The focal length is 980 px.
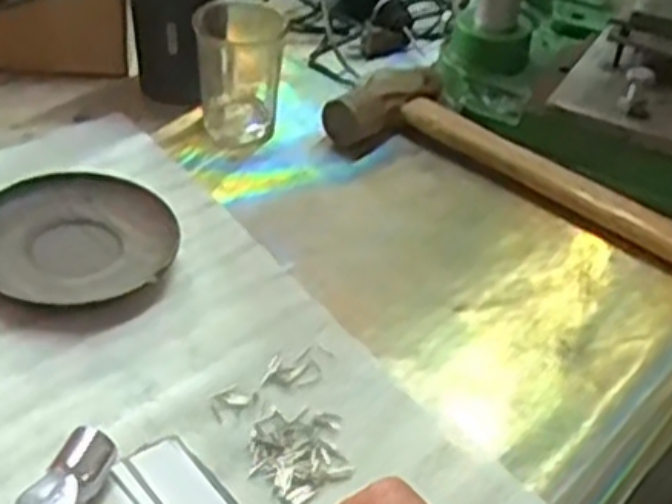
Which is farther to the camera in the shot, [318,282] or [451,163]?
[451,163]

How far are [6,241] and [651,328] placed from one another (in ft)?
1.169

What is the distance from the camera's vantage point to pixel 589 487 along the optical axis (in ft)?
1.513

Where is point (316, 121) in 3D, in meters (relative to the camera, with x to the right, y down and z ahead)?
(-0.013, -0.089, 0.671)

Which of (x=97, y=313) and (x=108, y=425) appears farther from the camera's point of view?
(x=97, y=313)

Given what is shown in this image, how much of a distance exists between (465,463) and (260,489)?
0.098 m

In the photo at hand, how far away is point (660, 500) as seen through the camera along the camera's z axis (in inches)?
21.82

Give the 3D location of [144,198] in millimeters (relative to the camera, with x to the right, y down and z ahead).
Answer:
(-112, -32, 571)

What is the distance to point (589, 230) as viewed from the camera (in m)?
0.609

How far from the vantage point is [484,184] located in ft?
2.097

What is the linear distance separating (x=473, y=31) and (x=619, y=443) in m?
0.360

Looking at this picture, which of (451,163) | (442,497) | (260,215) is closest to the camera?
(442,497)

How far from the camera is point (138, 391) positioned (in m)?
0.466

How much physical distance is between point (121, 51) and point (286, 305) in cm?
27.8

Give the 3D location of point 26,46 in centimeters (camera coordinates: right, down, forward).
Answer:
(-22.5, -14.9, 70.2)

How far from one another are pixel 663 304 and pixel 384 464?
0.694ft

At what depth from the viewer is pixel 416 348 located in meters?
0.518

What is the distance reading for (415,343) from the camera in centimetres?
52.2

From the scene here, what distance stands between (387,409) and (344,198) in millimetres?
180

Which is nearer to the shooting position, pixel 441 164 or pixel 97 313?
pixel 97 313

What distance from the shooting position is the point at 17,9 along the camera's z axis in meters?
0.682

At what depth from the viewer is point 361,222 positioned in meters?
0.598

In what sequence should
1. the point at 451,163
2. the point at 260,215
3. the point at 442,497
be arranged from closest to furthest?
the point at 442,497 < the point at 260,215 < the point at 451,163
